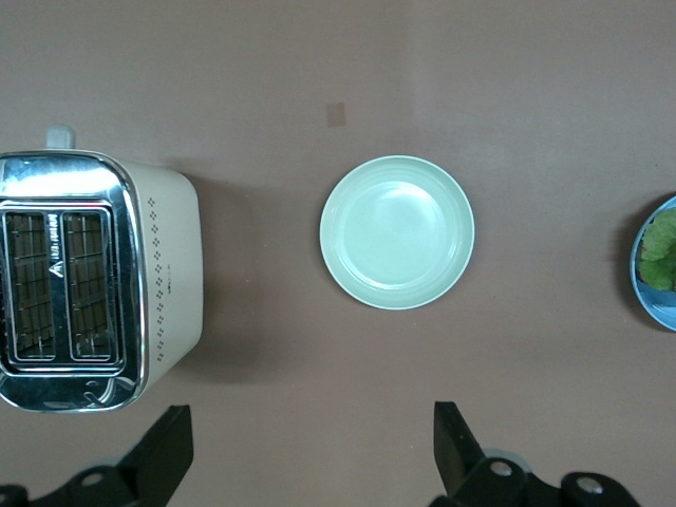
What's the z-distance of pixel column 164, row 453 from the camera? No need to be exact. Don't use digits.

Five inches.

Q: distance between pixel column 38, row 19 and pixel column 615, row 318? No need to be exact. Don't use digits.

Thirty-four inches.

How far does pixel column 331, row 325 lie from the point of view of this shot? No need to be exact. Don't use digits.

Twenty-two inches.

Compute the depth of pixel column 38, row 19 in camera coordinates. No need to be exact. Don't use digits.

Twenty inches.

